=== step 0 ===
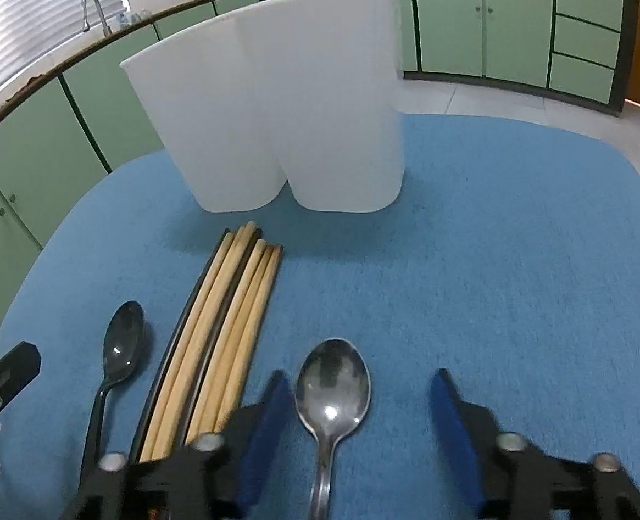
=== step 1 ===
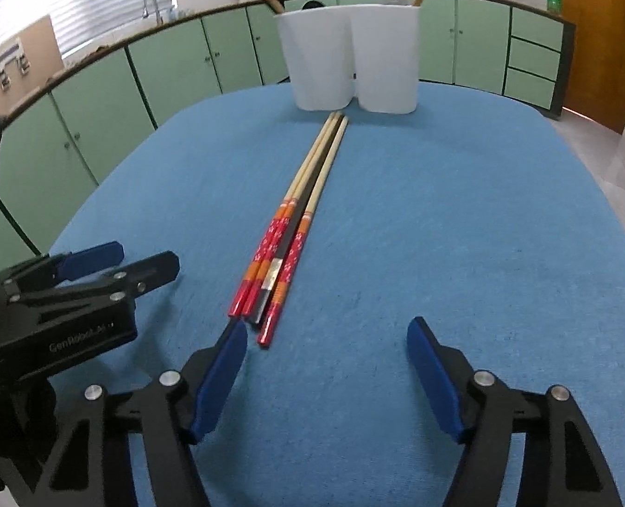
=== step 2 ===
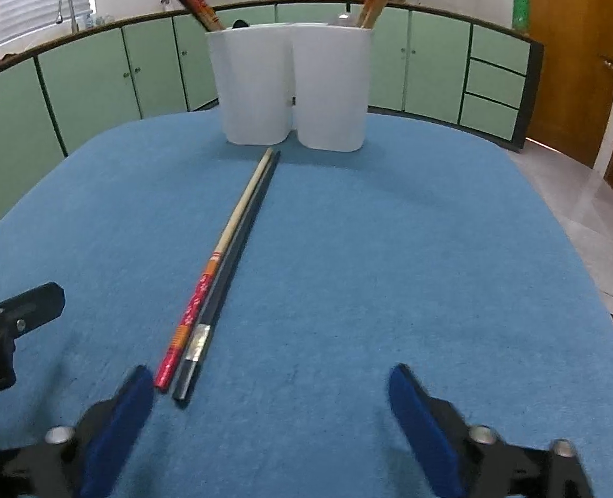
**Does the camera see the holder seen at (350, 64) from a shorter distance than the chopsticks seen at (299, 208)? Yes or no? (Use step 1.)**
No.

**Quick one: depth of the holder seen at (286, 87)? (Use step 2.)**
0.275 m.

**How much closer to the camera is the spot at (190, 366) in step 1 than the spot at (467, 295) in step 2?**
0.089 m.

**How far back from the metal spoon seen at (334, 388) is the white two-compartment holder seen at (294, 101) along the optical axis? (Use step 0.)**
0.029 m.

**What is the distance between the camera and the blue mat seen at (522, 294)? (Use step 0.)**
0.133 m.

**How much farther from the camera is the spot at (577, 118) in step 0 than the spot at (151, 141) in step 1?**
0.858 m.

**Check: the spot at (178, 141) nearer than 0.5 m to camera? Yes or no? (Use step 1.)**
Yes.

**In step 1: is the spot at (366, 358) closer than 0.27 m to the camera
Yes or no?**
Yes.

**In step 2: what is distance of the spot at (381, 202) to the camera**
0.237 m.

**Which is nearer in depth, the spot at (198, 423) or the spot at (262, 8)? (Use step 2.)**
The spot at (198, 423).

